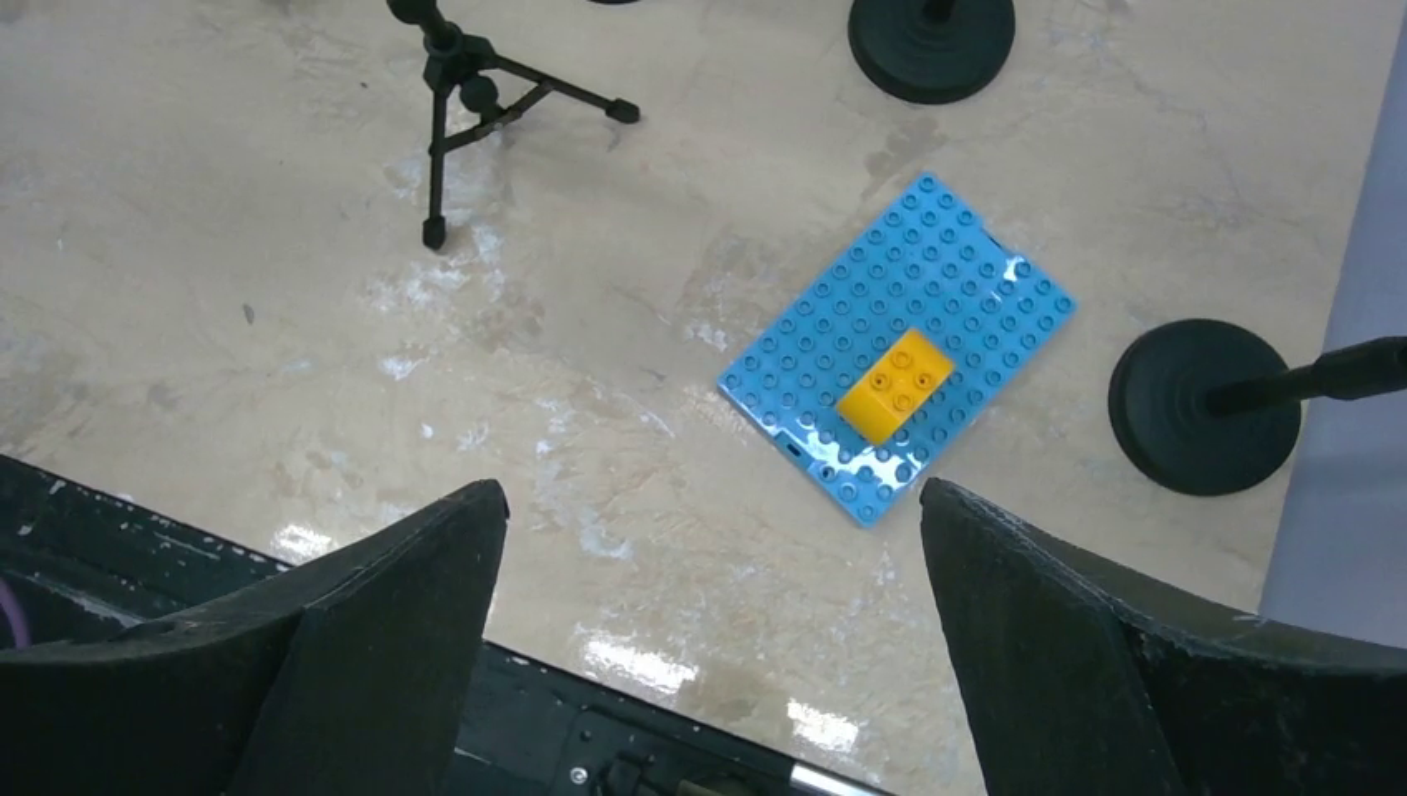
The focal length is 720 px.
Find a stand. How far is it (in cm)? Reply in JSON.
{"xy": [1208, 393], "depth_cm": 43.3}
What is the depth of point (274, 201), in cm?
49.0
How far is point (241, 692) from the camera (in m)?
0.069
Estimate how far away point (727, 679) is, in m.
0.437
